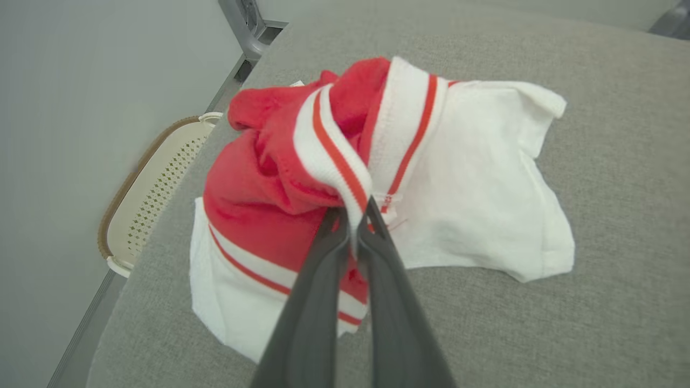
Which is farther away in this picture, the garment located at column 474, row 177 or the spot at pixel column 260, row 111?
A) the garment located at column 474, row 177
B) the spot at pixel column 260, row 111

B

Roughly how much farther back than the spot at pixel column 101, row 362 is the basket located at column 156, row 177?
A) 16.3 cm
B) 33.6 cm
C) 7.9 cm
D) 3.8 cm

B

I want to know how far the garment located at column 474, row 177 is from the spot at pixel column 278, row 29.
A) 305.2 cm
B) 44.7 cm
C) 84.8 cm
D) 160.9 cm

C

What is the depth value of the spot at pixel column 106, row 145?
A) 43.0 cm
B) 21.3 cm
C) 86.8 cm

A

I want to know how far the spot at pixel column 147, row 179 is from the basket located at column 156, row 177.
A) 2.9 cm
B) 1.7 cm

B

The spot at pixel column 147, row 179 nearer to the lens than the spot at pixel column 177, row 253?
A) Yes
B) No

B

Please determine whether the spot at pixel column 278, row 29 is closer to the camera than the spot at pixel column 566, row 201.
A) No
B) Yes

A

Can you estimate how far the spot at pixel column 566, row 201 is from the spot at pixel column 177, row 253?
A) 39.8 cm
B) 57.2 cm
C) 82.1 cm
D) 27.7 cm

D

